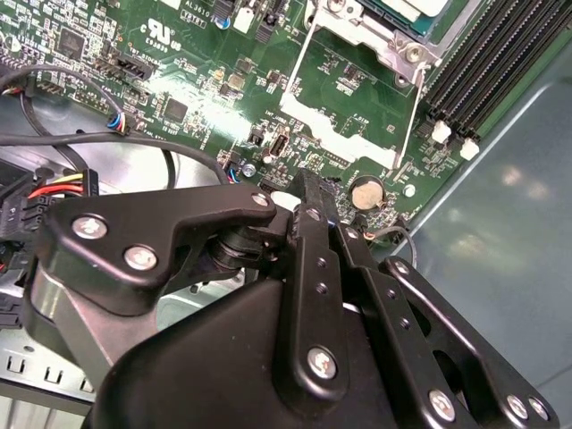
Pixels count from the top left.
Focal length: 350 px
Give me the depth of pixel x=268, y=164. around 0.214 m
Is there a round coin battery in this image? yep
